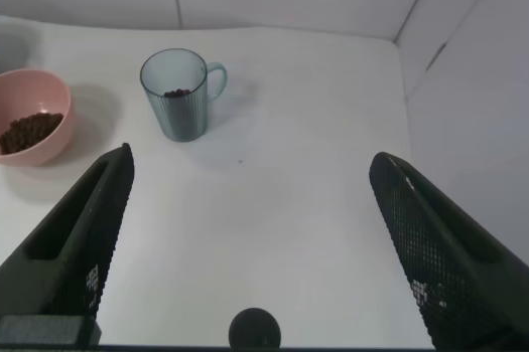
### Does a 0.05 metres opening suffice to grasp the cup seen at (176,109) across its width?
no

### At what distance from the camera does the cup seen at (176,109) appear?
40.2 centimetres

